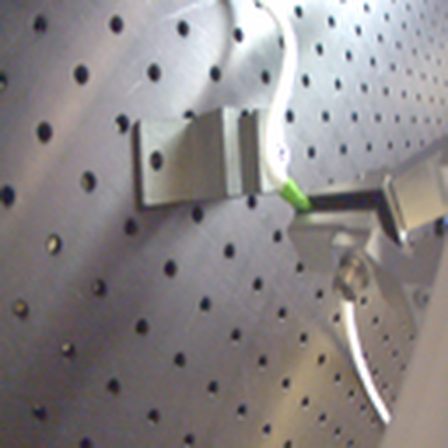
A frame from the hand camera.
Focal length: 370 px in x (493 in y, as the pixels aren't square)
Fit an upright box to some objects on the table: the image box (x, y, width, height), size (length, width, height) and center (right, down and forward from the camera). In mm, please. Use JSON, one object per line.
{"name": "metal angle bracket", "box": [136, 108, 137, 98], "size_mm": [53, 30, 29], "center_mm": [-10, -22, 165]}

